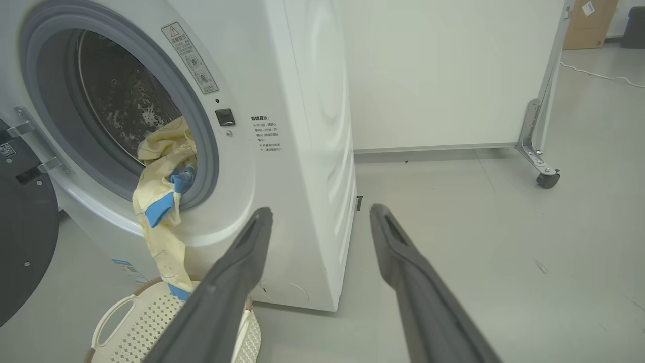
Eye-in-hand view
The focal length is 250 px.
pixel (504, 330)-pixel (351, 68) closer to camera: Pixel (504, 330).
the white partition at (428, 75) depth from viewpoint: 0.794 m.
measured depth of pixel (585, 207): 0.678 m.
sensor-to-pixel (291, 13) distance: 0.275 m.
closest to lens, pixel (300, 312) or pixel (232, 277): Pixel (232, 277).
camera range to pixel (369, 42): 0.761 m.
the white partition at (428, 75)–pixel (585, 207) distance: 0.592 m.
